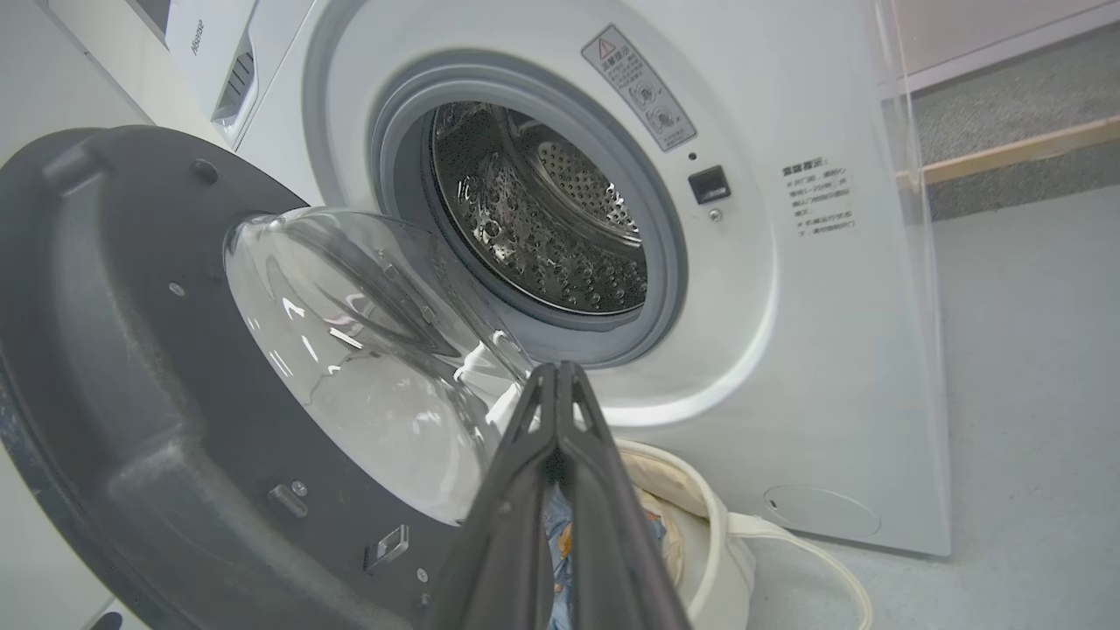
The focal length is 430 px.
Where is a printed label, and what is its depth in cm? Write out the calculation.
Location: (612, 55)
Opposite edges: (597, 37), (685, 141)
Apparent size = √((685 − 597)² + (141 − 37)²) = 136 px
Real size ≈ 7.9 cm
Depth = focal length × real size / apparent size = 430 × 7.9 / 136 = 25.0 cm
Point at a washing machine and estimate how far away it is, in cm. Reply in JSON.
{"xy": [647, 151], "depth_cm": 27.9}
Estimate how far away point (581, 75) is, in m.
0.265
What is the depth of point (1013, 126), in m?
0.629
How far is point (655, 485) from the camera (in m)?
0.515
